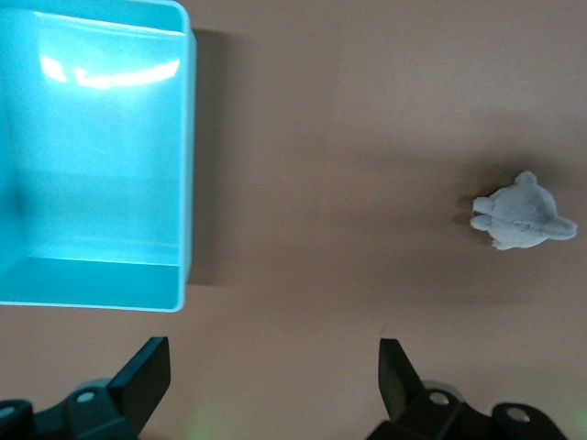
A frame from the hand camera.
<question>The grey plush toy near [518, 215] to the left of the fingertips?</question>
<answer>no</answer>
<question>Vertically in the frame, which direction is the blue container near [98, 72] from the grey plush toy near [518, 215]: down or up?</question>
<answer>up</answer>
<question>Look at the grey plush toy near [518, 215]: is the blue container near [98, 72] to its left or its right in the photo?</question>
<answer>left</answer>
